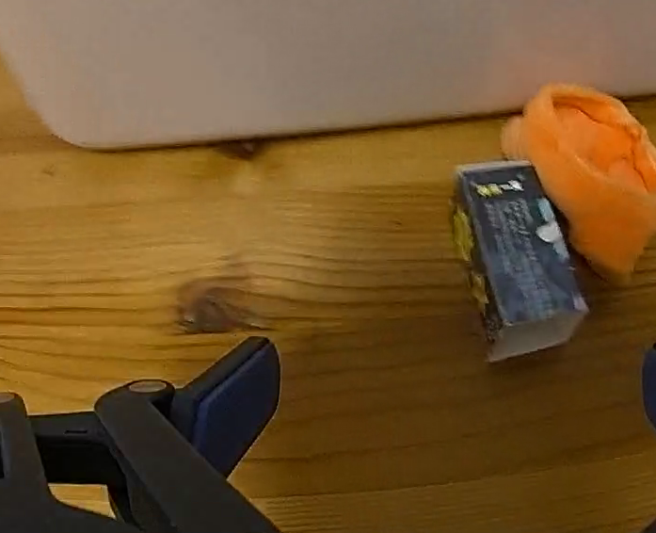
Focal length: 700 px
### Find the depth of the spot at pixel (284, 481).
184 mm

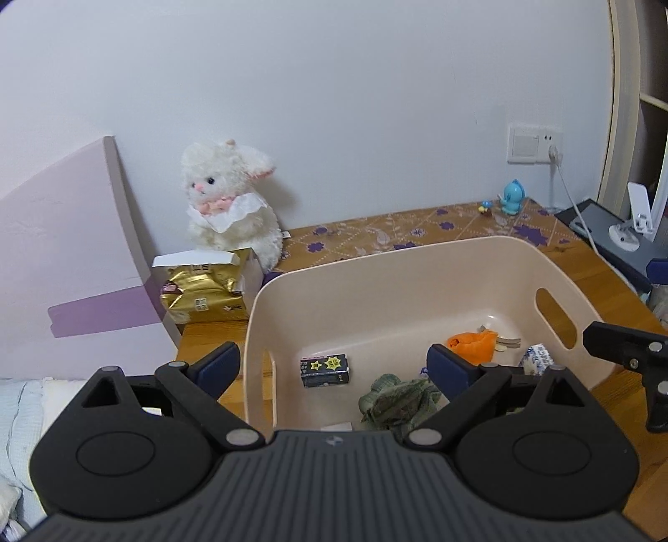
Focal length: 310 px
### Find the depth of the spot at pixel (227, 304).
411 mm

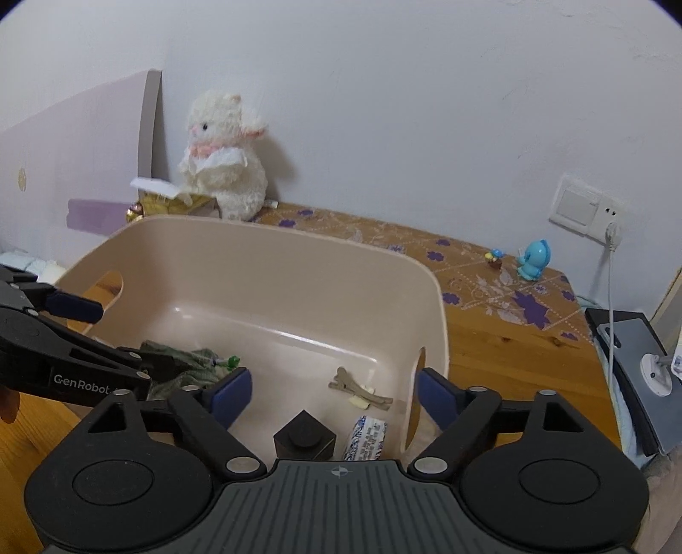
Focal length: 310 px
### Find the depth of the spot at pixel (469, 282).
440 mm

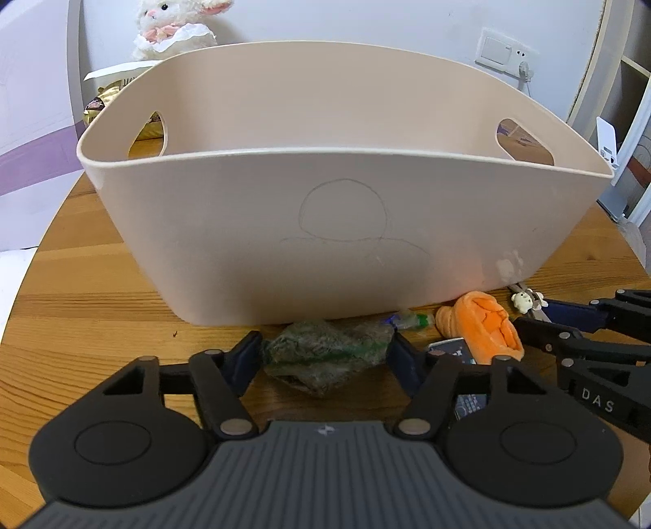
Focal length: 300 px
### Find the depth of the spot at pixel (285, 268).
119 mm

